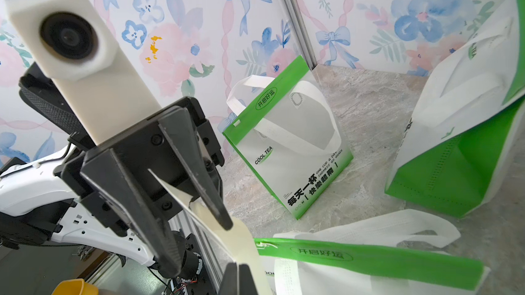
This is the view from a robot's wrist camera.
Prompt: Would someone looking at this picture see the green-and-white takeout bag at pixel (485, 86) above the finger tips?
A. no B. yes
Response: B

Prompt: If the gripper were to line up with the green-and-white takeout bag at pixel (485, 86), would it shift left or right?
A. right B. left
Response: A

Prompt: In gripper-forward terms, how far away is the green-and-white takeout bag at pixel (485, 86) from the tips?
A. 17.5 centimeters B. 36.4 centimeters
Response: A

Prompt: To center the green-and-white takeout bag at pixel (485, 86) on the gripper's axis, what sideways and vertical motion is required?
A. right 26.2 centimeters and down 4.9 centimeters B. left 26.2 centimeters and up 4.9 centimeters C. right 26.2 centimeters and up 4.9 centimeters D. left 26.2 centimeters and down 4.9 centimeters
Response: C

